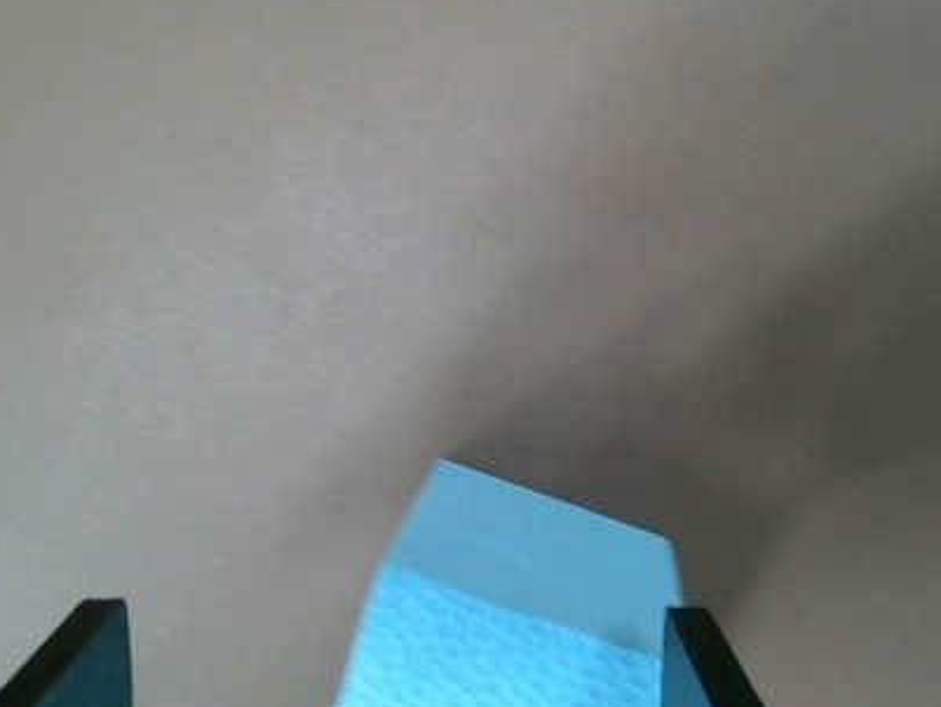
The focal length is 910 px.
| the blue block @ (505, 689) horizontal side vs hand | right |
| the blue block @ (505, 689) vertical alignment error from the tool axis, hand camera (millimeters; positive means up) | -10 |
